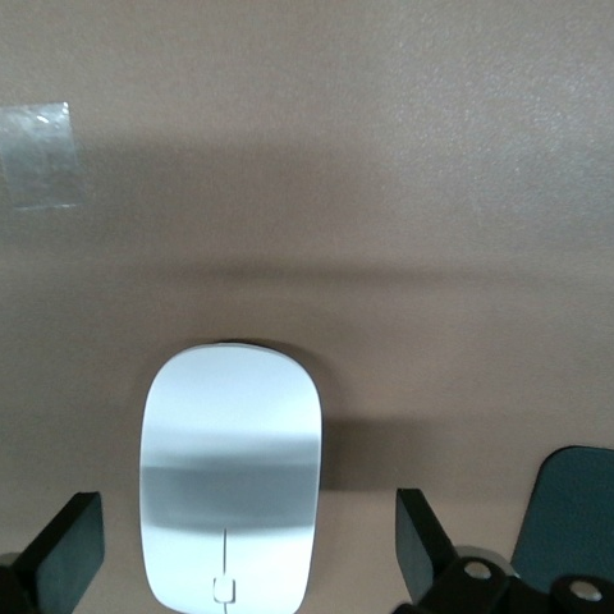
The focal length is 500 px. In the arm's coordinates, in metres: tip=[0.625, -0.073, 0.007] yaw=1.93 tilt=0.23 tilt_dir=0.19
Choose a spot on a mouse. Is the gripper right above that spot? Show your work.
Mouse: pixel (232, 416)
Spot straight below the gripper: (251, 499)
Error right in the image ~ -0.005 m
Error up in the image ~ 0.029 m
Image right, in the arm's axes = (cos(yaw), sin(yaw)) = (cos(1.93), sin(1.93)) = (-0.352, 0.936)
Image up, in the arm's axes = (-sin(yaw), cos(yaw)) = (-0.936, -0.352)
Move = error right * image right + error up * image up = -0.005 * (-0.352, 0.936) + 0.029 * (-0.936, -0.352) = (-0.025, -0.015) m
Goal = tip + move = (0.625, -0.073) + (-0.025, -0.015) = (0.600, -0.088) m
Distance to move = sqrt((-0.025)**2 + (-0.015)**2) = 0.029 m
Lined up (within 0.02 m)? 0.029 >= 0.02, so no
